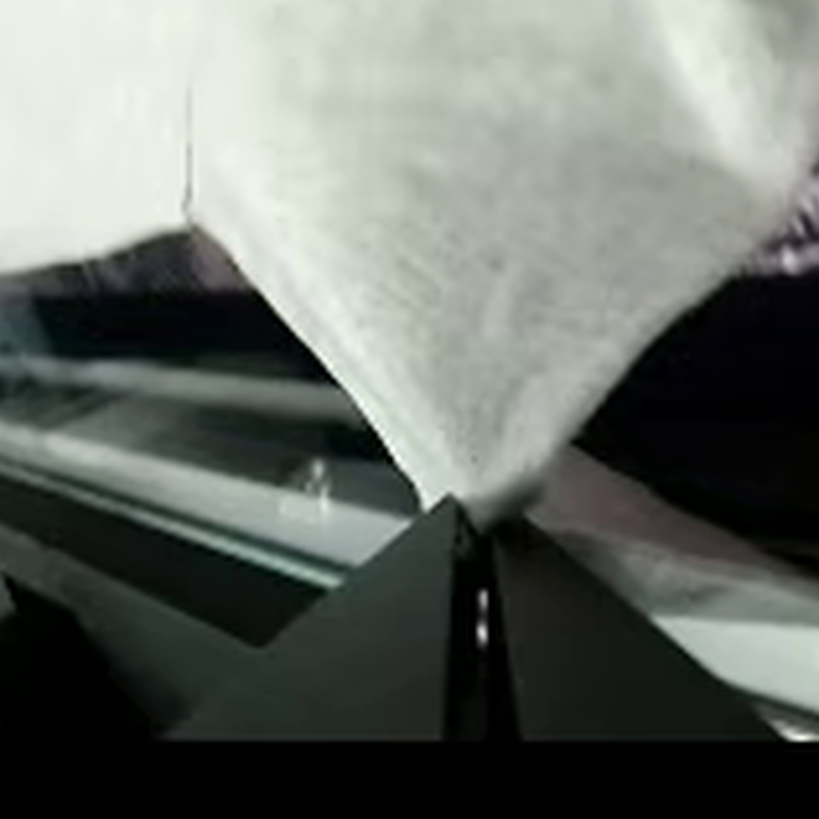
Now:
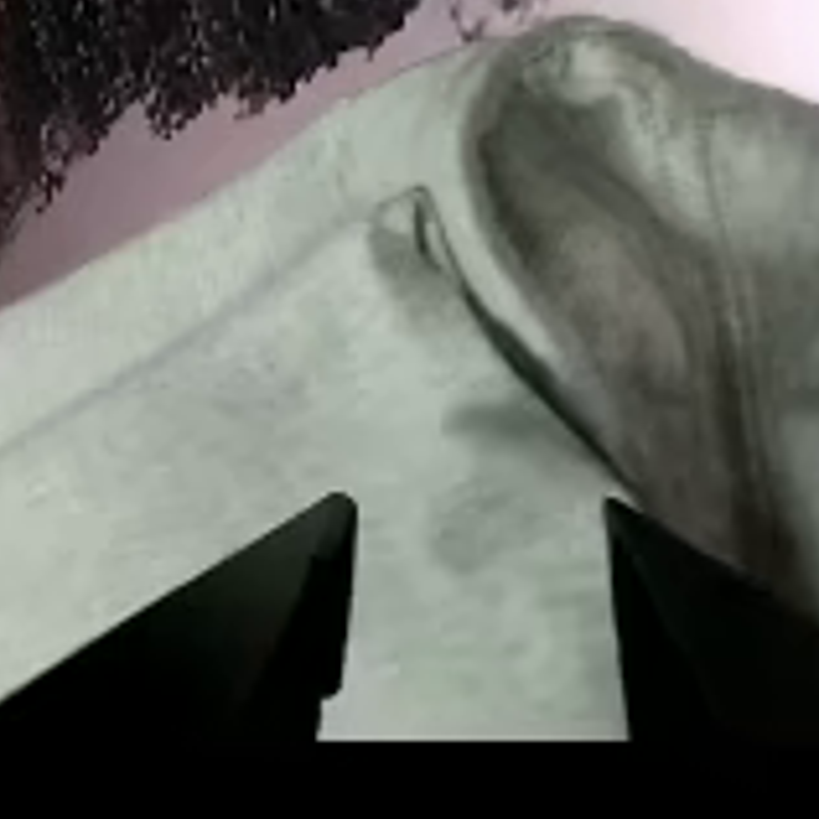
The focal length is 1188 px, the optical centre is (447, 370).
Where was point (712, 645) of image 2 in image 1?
on the gripper
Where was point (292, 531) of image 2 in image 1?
on the gripper
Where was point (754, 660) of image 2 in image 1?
on the gripper
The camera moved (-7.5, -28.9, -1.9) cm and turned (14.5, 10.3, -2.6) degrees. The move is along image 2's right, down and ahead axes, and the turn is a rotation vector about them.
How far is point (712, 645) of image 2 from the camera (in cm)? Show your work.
In image 1: it moves with the camera, so can't triangulate
Depth by eye ~ 11.8 cm
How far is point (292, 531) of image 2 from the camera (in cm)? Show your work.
In image 1: it moves with the camera, so can't triangulate
Depth by eye ~ 14.9 cm
